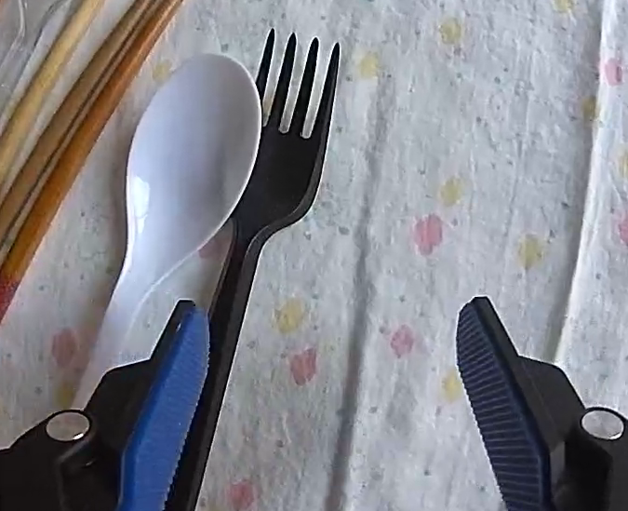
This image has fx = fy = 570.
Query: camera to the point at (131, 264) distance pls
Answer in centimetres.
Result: 15.8
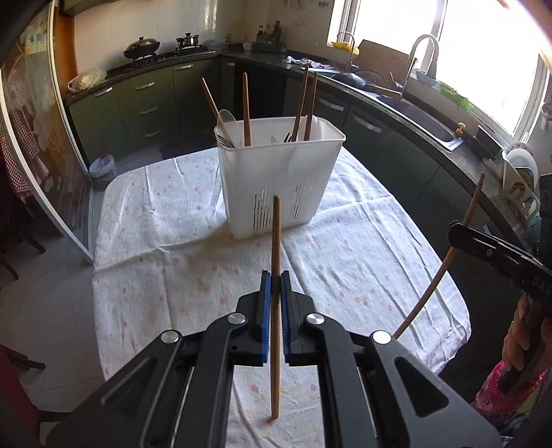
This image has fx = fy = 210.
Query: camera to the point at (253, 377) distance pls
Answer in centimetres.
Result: 19.5
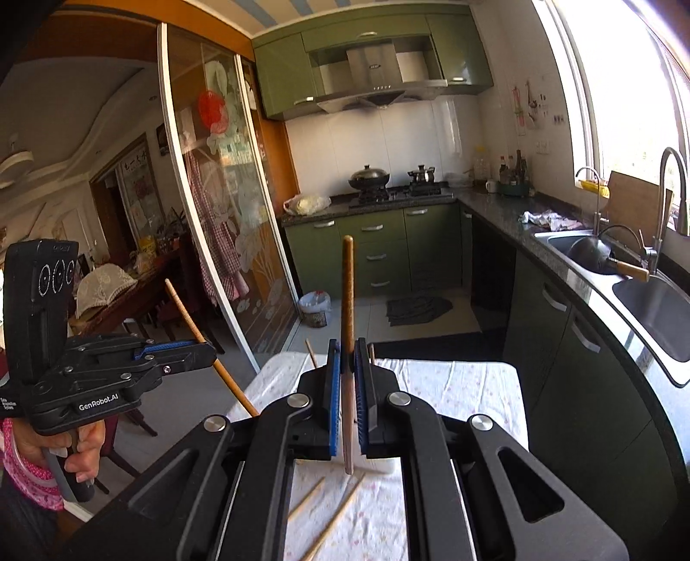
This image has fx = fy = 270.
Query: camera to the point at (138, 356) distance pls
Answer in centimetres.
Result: 14.2
